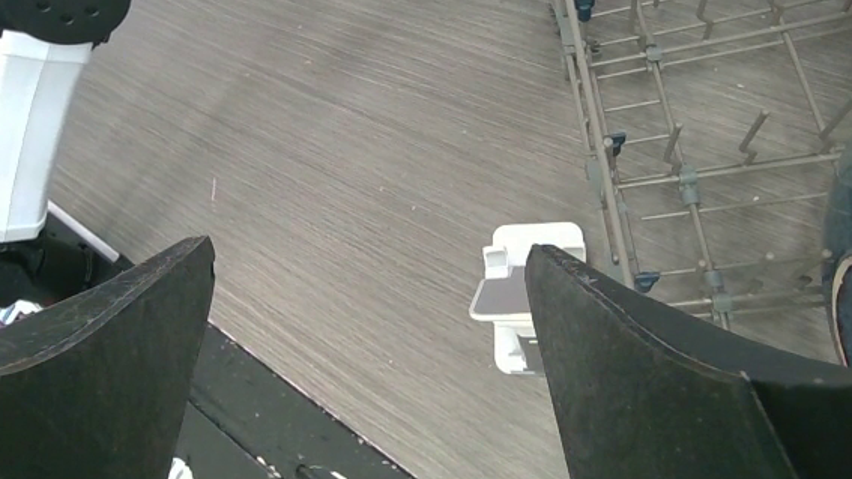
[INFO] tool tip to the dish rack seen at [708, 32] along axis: 31 centimeters.
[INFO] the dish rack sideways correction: 26 centimeters right.
